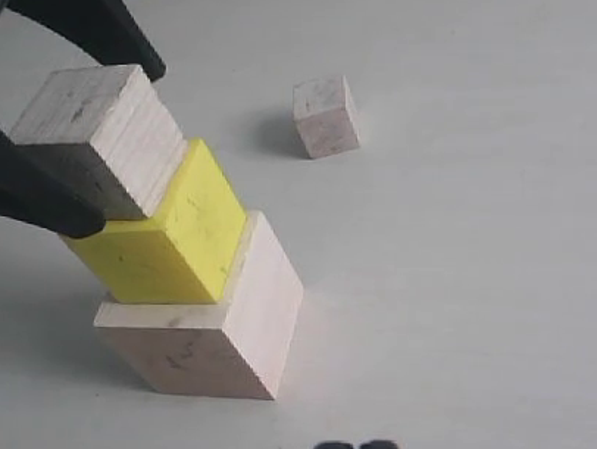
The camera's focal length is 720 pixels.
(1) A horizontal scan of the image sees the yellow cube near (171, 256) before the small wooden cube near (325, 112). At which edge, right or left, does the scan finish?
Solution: right
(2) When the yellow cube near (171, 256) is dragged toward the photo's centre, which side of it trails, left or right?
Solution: left
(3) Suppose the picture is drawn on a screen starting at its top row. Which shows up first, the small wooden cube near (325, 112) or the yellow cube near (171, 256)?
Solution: the small wooden cube
